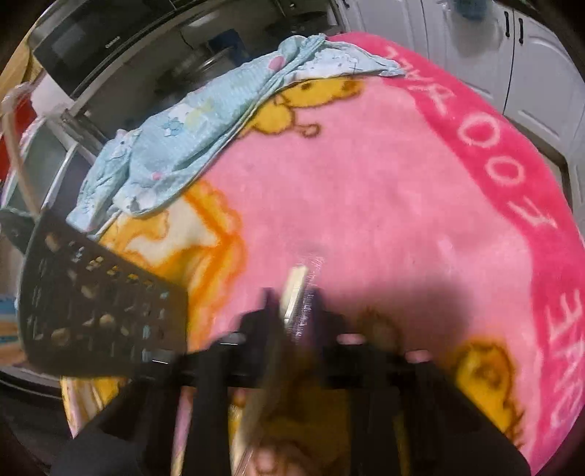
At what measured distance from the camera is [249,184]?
17.5 centimetres

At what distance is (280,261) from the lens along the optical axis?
13.7cm

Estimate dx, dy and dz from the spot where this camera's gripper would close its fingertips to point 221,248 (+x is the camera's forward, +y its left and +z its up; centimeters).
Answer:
(2.8, 5.1, 3.0)

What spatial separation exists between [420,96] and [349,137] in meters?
0.092

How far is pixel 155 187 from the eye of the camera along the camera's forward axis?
0.207 metres

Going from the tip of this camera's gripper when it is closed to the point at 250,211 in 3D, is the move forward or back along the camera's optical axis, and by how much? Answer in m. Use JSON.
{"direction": "forward", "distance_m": 0.033}

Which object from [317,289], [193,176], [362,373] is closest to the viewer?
[362,373]

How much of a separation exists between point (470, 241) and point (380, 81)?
0.186 metres

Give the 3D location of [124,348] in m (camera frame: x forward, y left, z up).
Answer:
(0.087, 0.091, -0.059)

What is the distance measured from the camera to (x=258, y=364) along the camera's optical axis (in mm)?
69

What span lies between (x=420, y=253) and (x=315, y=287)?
61mm

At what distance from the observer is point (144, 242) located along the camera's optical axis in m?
0.200

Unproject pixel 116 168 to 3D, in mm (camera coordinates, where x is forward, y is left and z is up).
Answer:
(241, 253, 103)

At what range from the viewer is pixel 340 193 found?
0.464 feet

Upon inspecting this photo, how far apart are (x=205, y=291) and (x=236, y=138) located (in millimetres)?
155

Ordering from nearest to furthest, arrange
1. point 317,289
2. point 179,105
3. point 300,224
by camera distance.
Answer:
point 317,289, point 300,224, point 179,105

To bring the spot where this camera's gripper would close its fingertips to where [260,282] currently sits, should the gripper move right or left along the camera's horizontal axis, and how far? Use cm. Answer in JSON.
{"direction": "left", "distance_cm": 1.9}

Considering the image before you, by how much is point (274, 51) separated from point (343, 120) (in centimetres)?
90.9

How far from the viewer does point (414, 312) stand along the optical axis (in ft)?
0.319

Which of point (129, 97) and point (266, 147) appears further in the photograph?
point (129, 97)

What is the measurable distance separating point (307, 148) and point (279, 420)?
19.1 cm

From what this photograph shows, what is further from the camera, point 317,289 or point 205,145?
point 205,145

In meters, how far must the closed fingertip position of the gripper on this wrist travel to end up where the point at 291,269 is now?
0.020

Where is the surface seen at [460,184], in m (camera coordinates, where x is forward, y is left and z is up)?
(0.113, -0.112, 0.037)

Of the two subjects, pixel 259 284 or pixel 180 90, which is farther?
pixel 180 90

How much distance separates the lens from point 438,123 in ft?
0.443

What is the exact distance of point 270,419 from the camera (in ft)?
0.322
